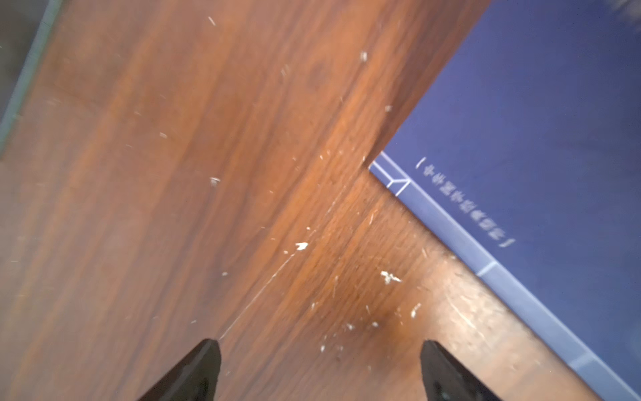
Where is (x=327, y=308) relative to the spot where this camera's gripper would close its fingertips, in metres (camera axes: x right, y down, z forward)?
(0.004, 0.002, 0.031)

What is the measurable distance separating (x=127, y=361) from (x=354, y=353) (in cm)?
16.6

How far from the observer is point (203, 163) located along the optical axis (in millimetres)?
142

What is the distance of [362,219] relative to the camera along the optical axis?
120 mm

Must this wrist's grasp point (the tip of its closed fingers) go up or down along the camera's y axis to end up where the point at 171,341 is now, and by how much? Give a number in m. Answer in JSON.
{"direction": "down", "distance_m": 0.034}

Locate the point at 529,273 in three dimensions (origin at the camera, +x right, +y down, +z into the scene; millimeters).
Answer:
(94, 27, 100)

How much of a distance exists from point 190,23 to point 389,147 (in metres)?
0.144

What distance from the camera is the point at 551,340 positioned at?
101mm

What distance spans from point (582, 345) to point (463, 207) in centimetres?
7.5

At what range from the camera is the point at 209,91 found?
140 mm

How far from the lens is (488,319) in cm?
10.8

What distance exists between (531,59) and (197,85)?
17.4 cm

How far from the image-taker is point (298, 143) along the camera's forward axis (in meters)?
0.127

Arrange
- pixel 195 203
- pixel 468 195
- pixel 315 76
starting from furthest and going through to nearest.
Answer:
pixel 195 203 → pixel 315 76 → pixel 468 195

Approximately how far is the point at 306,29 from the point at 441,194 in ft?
0.360

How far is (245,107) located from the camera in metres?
0.134

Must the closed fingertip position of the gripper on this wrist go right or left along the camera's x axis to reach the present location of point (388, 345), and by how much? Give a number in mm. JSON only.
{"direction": "right", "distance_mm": 36}

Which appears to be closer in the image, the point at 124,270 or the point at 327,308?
the point at 327,308

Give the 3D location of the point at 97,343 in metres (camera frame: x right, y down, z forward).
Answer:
(-0.169, 0.095, 0.169)

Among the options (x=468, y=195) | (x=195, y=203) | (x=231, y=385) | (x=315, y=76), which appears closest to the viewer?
(x=231, y=385)

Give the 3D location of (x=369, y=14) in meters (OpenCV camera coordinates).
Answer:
(0.026, -0.094, 0.116)

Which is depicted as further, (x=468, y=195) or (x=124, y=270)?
(x=124, y=270)

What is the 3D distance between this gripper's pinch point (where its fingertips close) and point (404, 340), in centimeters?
5.1

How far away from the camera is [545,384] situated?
104 mm

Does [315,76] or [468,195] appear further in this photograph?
[315,76]

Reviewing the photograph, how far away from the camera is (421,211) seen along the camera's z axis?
0.363ft

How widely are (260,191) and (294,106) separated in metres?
0.050
